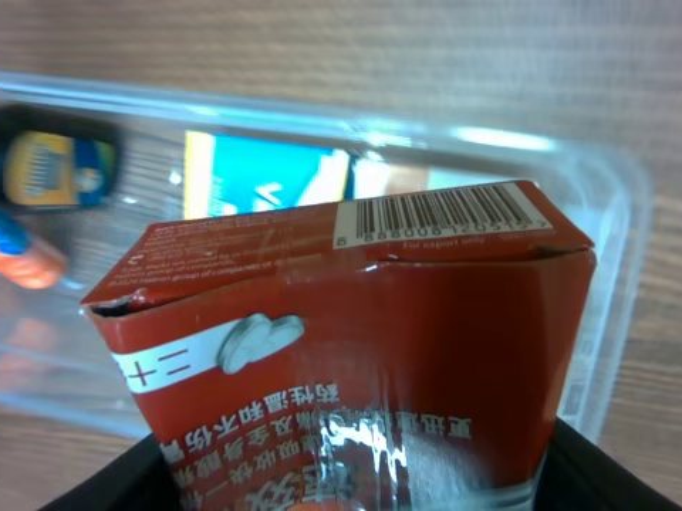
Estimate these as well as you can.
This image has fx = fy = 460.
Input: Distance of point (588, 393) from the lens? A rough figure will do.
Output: Depth: 0.24 m.
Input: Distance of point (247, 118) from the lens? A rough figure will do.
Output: Depth: 0.26 m.
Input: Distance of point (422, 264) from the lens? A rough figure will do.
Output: Depth: 0.06 m.
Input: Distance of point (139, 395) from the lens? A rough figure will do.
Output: Depth: 0.07 m.
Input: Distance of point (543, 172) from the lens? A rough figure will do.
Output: Depth: 0.23 m.
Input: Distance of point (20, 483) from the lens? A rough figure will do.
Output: Depth: 0.34 m.
